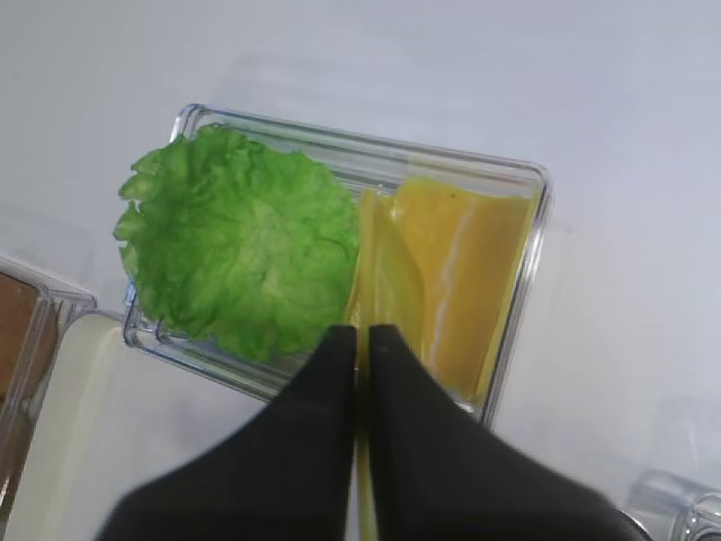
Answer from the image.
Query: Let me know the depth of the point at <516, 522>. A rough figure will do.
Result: 50 mm.
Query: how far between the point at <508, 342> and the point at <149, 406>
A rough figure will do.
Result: 236 mm.
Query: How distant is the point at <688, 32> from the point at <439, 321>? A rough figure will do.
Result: 192 mm.
